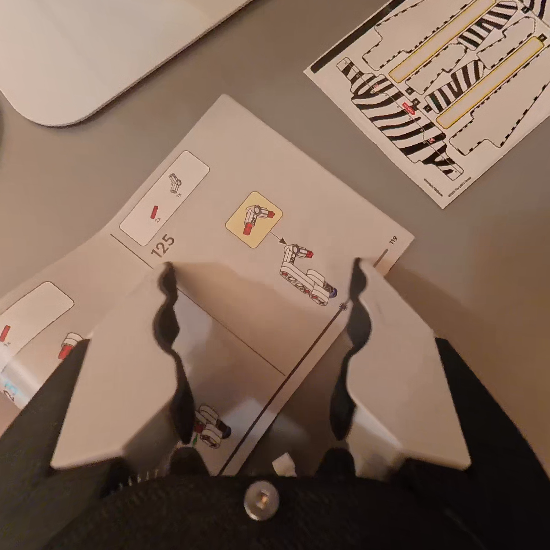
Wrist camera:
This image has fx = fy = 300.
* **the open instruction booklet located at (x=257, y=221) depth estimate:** 0.149 m
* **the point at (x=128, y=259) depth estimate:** 0.137 m
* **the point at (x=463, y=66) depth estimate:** 0.173 m
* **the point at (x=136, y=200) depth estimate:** 0.148 m
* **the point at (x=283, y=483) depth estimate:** 0.050 m
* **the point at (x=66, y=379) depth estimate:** 0.073 m
